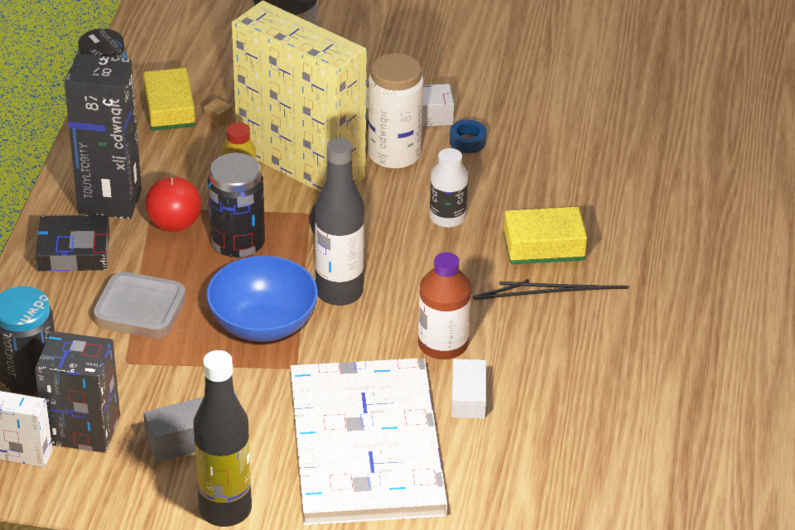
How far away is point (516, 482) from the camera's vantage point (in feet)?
8.147

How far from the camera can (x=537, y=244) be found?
2.745m

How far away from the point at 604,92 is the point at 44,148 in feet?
4.319

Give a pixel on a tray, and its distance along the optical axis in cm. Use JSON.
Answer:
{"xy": [140, 305], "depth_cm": 268.9}

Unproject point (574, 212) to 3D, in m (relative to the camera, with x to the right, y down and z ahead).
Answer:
(0.227, -0.068, 2.782)

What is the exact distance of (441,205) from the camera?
279.4 cm

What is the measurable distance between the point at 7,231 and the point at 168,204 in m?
1.108

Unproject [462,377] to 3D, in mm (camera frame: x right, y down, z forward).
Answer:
(77, 133, 2569)

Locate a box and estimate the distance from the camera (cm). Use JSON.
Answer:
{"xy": [79, 390], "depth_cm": 244.3}

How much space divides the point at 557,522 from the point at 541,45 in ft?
2.991

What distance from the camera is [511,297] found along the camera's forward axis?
2.717 metres

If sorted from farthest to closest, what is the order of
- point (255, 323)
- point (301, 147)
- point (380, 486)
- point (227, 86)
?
point (227, 86) → point (301, 147) → point (255, 323) → point (380, 486)

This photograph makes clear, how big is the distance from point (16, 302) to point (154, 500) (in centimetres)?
28.8

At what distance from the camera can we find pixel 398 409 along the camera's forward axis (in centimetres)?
253.8

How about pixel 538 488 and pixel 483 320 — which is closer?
pixel 538 488

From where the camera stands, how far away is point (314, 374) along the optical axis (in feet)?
8.460

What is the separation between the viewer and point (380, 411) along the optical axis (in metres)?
2.536

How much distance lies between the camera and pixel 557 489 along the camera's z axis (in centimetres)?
247.7

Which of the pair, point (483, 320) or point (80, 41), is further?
point (80, 41)
